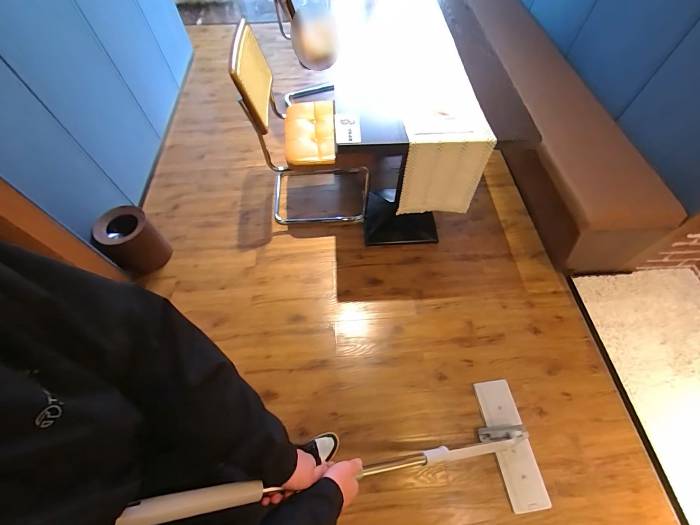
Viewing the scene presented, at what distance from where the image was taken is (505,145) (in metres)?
1.033

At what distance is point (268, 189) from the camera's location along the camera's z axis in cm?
186.3

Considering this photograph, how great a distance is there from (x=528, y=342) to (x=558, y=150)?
2.664 feet

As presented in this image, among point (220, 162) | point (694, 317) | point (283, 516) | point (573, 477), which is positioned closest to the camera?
point (283, 516)

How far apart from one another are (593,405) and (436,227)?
3.255 ft

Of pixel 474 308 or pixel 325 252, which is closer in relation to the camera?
pixel 474 308

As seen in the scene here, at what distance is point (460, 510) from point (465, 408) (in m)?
0.333

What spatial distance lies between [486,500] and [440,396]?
35.8 cm

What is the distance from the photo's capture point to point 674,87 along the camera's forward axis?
4.280ft

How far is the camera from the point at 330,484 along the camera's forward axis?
49.4 centimetres

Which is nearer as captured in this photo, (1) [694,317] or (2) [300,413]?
(2) [300,413]

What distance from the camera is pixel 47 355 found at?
0.820 ft

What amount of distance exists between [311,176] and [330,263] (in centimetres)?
58.3

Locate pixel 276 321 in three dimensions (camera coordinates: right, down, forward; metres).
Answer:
(-0.340, 0.270, 1.435)

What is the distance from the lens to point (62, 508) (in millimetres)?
222

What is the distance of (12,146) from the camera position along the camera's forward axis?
4.064ft

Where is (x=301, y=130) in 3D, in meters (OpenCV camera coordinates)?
(-0.233, -0.638, 1.515)

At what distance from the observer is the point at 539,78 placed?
53.52 inches

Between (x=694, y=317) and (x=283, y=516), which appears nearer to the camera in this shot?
(x=283, y=516)

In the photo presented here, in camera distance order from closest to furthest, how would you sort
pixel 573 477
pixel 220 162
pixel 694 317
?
pixel 573 477
pixel 694 317
pixel 220 162

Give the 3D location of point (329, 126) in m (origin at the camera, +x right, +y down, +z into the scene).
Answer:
(-0.098, -0.650, 1.504)

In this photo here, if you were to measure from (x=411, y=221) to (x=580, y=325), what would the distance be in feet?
2.982

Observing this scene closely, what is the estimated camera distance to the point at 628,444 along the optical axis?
115.8 cm
